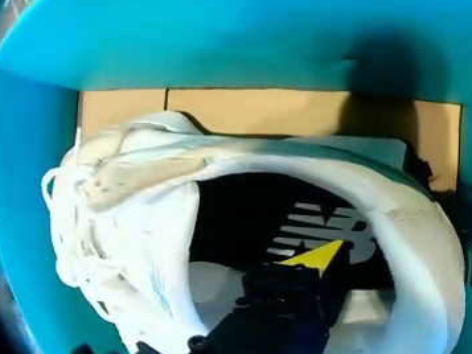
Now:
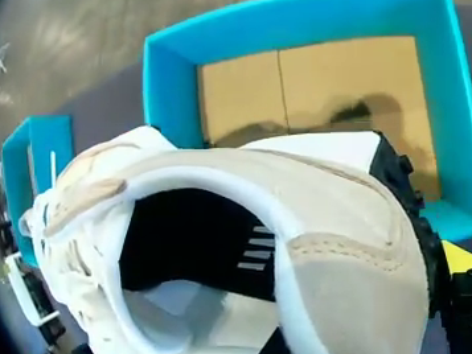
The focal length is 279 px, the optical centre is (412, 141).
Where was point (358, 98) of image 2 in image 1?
hidden
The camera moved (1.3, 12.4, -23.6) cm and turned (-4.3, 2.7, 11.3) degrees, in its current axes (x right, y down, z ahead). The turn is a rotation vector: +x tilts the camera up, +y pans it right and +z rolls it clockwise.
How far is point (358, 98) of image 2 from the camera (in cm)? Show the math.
In image 1: hidden, so can't triangulate
Depth by eye ≈ 39.9 cm
